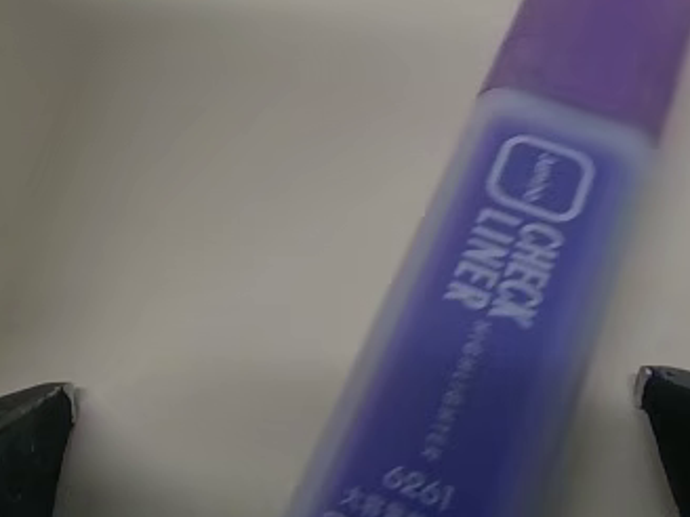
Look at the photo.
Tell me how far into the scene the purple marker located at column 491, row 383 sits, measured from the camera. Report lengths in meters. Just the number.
0.087
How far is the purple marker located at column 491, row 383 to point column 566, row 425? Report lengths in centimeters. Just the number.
1.8
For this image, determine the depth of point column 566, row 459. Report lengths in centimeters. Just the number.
9.8
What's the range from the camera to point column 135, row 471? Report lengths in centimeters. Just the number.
9.4
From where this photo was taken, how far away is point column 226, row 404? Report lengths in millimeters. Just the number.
99
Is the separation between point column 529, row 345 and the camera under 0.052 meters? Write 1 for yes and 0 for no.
0
